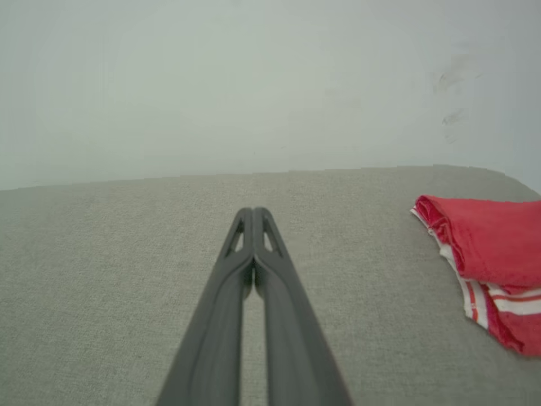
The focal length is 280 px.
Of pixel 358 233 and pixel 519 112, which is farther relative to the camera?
pixel 519 112

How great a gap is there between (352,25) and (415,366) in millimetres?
576

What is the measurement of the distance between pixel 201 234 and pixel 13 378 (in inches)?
8.27

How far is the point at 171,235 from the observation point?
13.22 inches

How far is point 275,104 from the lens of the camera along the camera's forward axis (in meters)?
0.62

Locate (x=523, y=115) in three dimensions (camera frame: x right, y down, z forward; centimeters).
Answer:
(53.8, -18.5, 59.6)

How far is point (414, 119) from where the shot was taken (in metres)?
0.62

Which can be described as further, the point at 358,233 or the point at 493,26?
the point at 493,26

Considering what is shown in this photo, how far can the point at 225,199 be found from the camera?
40.8 centimetres

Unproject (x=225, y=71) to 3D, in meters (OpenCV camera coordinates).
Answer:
(-0.101, -0.290, 0.593)

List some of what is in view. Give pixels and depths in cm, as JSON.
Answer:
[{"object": "garment", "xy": [523, 265], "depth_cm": 22.5}]

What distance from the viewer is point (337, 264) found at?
0.912 ft

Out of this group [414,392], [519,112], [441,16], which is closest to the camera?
[414,392]

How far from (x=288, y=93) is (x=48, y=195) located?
1.762 feet

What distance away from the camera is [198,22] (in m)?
0.55

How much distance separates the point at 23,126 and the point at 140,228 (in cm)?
65.7

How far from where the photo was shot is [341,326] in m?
0.22

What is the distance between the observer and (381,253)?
28.8cm
